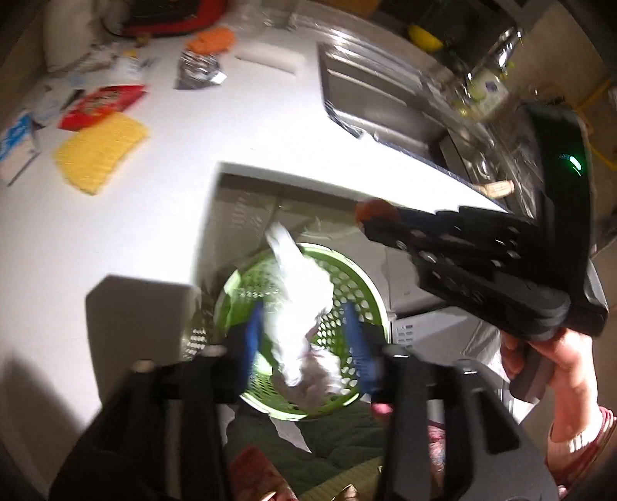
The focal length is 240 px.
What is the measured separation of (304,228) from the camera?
0.345 m

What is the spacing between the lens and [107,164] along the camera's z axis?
14.7cm

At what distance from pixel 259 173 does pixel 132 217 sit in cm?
12.1

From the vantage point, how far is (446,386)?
65 millimetres

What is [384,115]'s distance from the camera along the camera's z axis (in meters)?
0.599

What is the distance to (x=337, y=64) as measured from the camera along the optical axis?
46.5 cm

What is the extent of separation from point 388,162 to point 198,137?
222 mm

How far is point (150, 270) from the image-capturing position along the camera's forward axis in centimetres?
14.5

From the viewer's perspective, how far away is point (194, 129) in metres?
0.199

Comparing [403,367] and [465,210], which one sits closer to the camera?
[403,367]

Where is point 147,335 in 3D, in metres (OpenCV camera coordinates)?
(-0.105, 0.057, 0.128)

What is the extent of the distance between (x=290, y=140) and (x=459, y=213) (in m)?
0.178

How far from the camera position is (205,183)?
183mm

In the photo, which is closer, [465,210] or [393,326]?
[465,210]

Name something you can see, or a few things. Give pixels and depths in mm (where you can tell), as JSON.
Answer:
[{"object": "green basket", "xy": [347, 278], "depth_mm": 398}, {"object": "white tissue", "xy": [305, 305]}]

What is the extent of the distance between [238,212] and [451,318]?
0.881 meters

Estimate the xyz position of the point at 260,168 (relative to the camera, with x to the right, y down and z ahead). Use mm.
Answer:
(-40, -77, 207)

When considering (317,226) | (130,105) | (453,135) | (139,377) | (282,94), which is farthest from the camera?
(453,135)
